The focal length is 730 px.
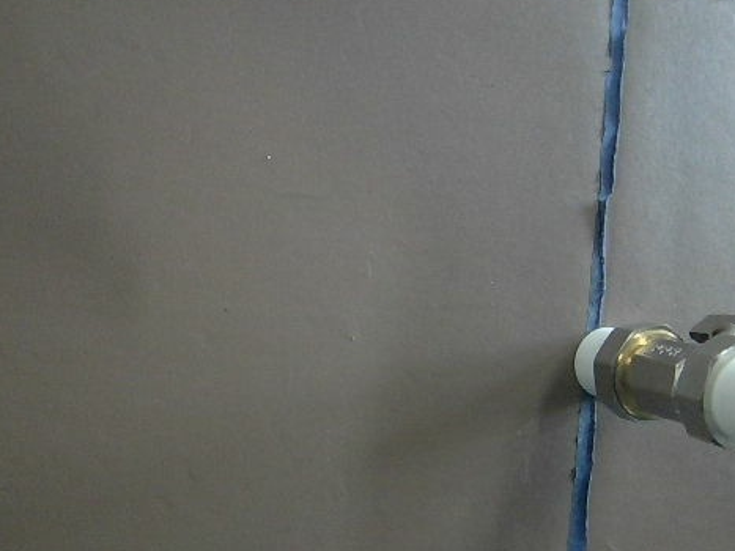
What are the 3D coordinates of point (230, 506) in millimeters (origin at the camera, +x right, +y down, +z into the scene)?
(-54, 91, 286)

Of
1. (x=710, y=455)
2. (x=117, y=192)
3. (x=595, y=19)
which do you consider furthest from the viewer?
(x=710, y=455)

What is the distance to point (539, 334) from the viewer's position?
330mm

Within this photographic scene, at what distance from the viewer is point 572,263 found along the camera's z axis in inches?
13.14

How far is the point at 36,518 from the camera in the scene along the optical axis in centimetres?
26.2

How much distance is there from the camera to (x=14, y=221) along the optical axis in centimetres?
25.6

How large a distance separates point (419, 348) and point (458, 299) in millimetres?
27

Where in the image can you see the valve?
[693, 389]

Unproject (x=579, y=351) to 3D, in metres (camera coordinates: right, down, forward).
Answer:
(0.094, 0.034, 0.332)

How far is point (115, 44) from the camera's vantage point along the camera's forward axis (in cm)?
26.6

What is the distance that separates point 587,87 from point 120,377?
0.769ft

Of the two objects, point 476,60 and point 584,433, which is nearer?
point 476,60

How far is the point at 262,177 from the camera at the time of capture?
28.6cm

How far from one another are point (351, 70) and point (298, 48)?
0.077 ft

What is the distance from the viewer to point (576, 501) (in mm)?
340

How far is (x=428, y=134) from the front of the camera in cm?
30.9

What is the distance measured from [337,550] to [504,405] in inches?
3.73

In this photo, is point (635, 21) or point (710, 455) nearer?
point (635, 21)
